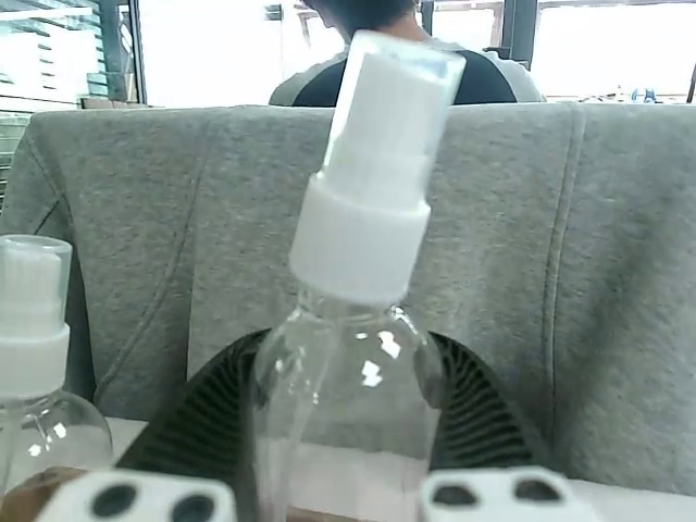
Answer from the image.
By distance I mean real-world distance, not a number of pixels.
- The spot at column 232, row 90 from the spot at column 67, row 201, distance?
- approx 220.6cm
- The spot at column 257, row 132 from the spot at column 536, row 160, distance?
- approx 14.3cm
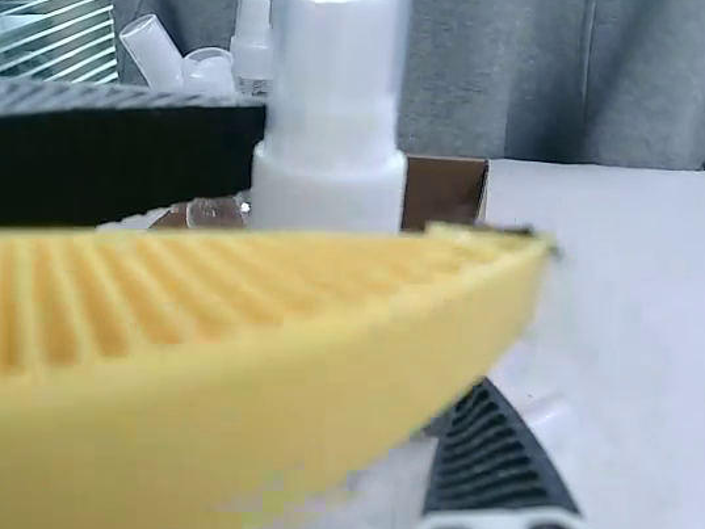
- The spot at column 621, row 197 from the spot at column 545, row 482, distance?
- approx 33.1cm
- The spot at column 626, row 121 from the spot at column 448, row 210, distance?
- approx 15.8cm
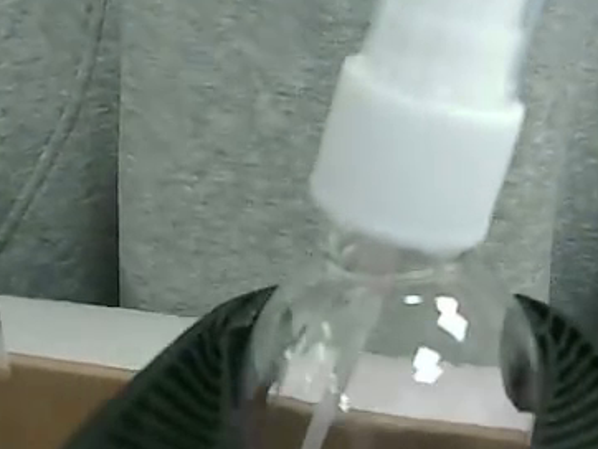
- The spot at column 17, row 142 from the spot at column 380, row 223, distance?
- approx 26.3cm
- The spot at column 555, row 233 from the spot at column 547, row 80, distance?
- approx 6.2cm
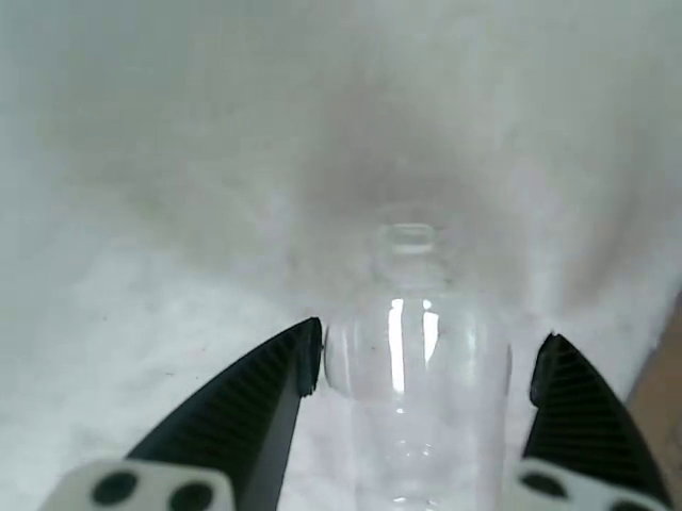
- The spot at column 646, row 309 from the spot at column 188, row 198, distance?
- approx 12.5cm
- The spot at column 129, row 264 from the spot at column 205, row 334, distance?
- approx 2.8cm
